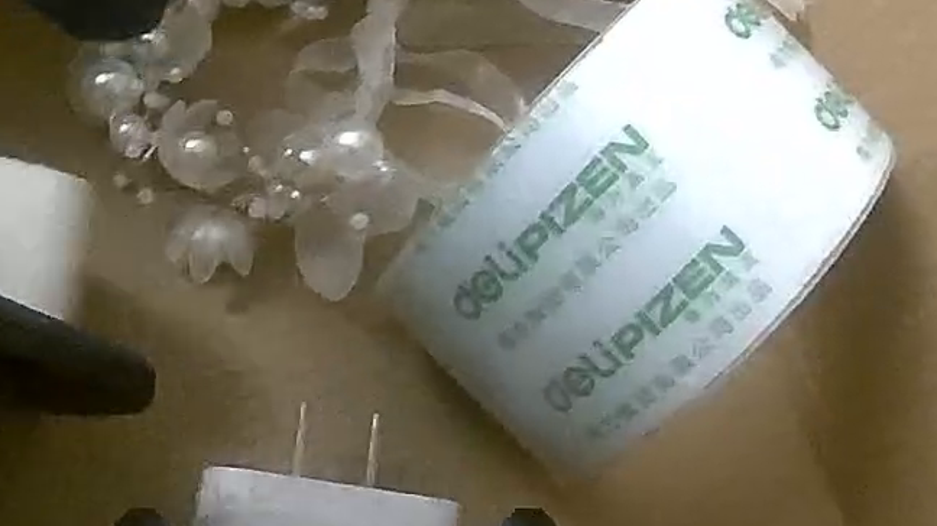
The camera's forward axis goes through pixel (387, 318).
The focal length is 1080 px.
Give me the signed offset of the bead-and-ribbon garland from the camera along each of the axes x right, y down, z forward, in cm. -1.0, -2.7, 20.1
Estimate where the tape roll is relative to the camera in 3D, returning x, y, z in cm with axes x right, y down, z forward. 4.1, -0.5, 13.9
